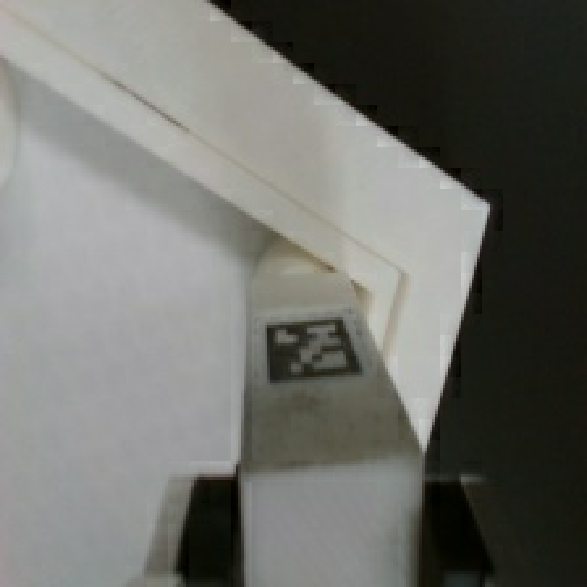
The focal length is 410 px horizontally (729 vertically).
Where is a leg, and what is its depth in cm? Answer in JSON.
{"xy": [321, 394], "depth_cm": 7.5}
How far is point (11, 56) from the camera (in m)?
0.11
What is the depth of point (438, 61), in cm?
14.8
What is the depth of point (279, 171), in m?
0.12
